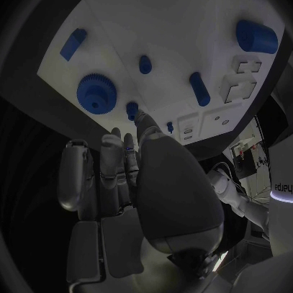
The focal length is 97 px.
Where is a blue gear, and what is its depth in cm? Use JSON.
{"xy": [94, 94], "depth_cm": 10.8}
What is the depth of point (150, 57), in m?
0.089
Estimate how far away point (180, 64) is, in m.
0.099
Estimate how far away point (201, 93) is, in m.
0.099
